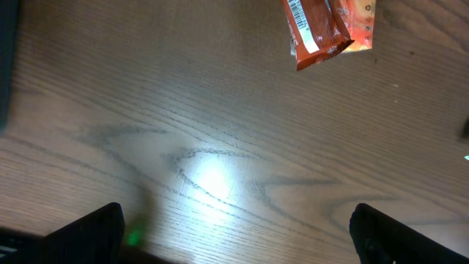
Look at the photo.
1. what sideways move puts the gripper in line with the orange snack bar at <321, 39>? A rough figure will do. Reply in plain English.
I'd say 7 centimetres right.
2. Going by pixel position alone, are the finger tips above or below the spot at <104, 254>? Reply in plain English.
In the photo, the finger tips are above the spot at <104, 254>.
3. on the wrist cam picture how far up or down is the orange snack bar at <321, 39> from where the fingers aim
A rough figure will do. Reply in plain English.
Shift 6 centimetres up to line up.
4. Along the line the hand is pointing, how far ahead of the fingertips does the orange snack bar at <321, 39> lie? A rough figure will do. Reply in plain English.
14 centimetres along the approach axis.
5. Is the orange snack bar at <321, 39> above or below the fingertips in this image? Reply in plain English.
In the image, the orange snack bar at <321, 39> is above the fingertips.
